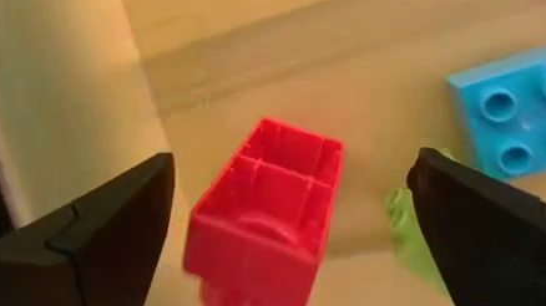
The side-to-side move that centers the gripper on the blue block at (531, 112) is 3 inches right.
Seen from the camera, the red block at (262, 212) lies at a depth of 4 inches.
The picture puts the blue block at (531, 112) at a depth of 4 inches.
